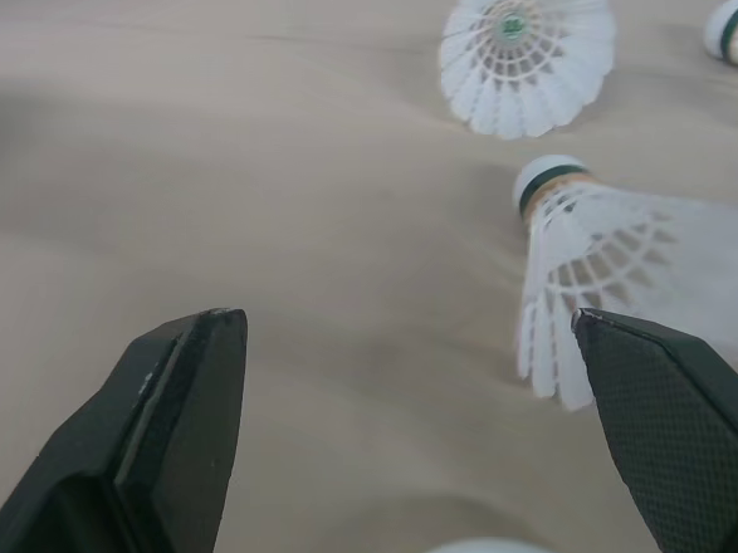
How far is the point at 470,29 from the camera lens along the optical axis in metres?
0.220

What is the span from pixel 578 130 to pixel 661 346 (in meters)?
0.183

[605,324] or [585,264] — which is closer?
[605,324]

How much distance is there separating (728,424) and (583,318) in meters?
0.041

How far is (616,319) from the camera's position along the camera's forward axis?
91mm

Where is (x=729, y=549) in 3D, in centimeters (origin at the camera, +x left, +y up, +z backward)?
(-4.4, -3.3, -6.1)

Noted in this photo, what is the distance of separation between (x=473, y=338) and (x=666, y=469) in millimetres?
83

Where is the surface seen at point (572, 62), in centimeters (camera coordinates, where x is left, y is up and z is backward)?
(-8.6, 9.0, -20.8)

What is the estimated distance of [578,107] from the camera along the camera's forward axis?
211 mm

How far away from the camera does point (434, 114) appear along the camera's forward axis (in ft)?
0.786

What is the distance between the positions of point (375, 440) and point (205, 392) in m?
0.066

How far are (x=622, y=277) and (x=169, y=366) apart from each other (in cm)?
13.9

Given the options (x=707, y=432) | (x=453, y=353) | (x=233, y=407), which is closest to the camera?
(x=707, y=432)

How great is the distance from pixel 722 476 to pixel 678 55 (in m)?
0.274

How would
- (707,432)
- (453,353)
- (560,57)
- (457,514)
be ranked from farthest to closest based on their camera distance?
(560,57) > (453,353) > (457,514) > (707,432)

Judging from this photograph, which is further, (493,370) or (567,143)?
(567,143)

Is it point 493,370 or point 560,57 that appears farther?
point 560,57

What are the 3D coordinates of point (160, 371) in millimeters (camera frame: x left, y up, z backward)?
(28, -13, -67)

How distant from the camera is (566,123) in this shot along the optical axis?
21.5 cm

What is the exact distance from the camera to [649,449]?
0.076m

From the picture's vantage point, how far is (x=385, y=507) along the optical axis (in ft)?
0.385

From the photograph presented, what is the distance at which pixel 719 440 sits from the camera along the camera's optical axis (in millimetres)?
62

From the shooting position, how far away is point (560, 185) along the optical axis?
0.169 metres
